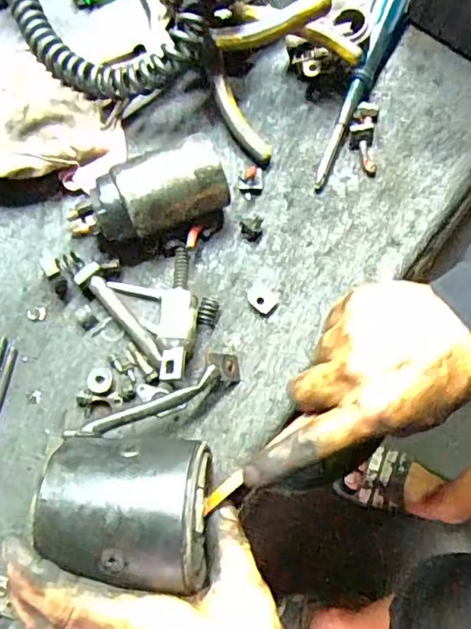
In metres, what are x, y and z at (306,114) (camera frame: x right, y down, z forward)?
(0.058, -0.163, 0.442)

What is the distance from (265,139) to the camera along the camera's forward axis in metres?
0.44

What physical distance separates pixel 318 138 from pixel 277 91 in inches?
2.08

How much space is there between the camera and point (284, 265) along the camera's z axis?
412mm

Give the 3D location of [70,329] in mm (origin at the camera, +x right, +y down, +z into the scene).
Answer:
(-117, 10, 398)

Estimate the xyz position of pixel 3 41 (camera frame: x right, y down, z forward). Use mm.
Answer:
(-184, -217, 433)

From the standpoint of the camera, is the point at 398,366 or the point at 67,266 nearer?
the point at 398,366

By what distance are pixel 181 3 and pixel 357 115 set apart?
0.16 m

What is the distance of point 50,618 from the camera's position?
0.28m

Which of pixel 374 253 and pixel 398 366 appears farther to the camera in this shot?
pixel 374 253

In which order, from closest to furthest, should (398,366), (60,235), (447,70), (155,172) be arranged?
(398,366), (155,172), (60,235), (447,70)

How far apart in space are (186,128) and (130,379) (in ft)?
0.66

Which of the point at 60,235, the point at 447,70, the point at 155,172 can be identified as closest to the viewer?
the point at 155,172

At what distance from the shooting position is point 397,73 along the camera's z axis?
44.8 centimetres

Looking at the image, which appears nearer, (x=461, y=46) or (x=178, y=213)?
(x=178, y=213)

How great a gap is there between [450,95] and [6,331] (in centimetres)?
39.3

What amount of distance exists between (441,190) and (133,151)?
24.1cm

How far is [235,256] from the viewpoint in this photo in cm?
41.3

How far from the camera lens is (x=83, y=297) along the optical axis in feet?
1.31

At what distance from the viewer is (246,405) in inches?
15.04

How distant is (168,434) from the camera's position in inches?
14.90

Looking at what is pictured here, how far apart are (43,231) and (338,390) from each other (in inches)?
9.52

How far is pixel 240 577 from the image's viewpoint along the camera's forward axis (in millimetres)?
310
